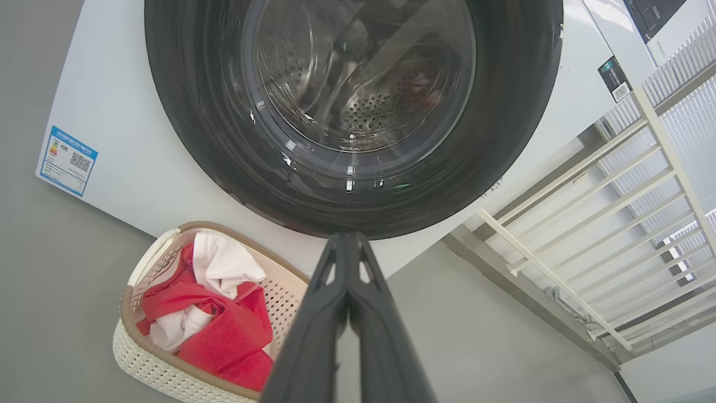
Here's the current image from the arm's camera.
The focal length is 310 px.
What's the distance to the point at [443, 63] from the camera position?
16.7in
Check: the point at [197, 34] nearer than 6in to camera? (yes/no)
No
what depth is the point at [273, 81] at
18.0in
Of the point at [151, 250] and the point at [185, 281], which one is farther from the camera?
The point at [185, 281]
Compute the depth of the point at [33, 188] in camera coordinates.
20.1in
